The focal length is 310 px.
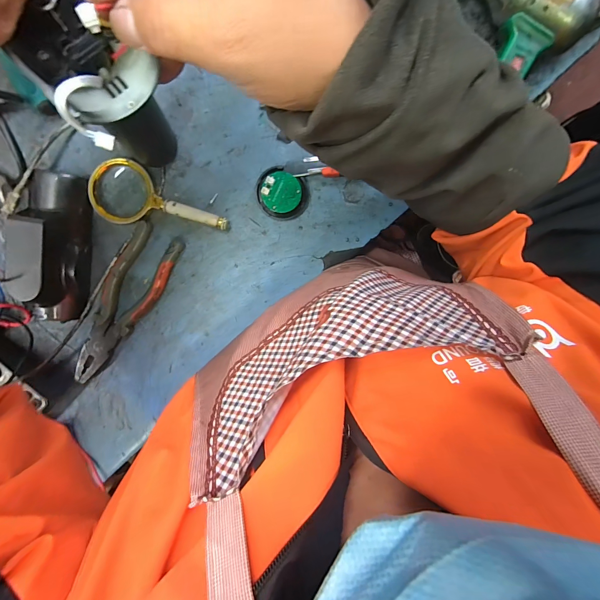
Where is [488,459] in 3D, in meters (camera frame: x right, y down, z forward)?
(0.088, 0.074, 0.144)

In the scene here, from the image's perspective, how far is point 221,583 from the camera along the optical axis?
0.468 feet

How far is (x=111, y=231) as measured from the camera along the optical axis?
357 mm

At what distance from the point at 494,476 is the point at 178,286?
339 millimetres

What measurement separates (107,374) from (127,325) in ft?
0.234

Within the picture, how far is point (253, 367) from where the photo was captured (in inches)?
9.49

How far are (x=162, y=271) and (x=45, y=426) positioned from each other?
175 millimetres

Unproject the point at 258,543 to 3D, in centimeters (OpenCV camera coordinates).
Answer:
(-2.0, 11.8, 15.1)

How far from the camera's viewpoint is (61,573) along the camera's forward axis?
0.185 metres

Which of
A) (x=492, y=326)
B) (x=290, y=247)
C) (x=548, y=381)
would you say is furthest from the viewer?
(x=290, y=247)

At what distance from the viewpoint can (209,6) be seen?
0.127 meters

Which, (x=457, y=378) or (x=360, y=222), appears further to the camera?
(x=360, y=222)

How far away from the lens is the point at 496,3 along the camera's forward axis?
0.325m

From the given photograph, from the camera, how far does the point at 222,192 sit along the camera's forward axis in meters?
0.359

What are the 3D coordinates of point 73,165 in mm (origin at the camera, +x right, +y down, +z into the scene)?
(-254, -151, 349)

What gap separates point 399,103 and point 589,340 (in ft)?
0.541

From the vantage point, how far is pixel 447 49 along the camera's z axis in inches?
5.96

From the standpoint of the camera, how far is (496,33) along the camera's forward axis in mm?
348

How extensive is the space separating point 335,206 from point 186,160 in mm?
178

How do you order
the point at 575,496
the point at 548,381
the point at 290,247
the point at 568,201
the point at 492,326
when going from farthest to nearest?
the point at 290,247
the point at 568,201
the point at 492,326
the point at 548,381
the point at 575,496

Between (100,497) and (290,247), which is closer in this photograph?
(100,497)

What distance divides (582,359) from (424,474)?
107 mm

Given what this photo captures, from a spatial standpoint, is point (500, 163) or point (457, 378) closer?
point (457, 378)
